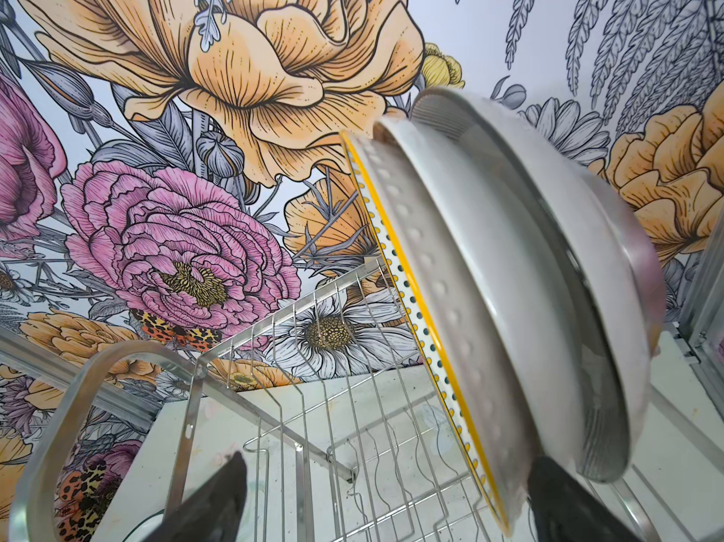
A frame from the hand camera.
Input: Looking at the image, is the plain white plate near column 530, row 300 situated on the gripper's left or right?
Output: right
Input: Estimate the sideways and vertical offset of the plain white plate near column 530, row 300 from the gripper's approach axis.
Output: right: 0.042 m / up: 0.047 m
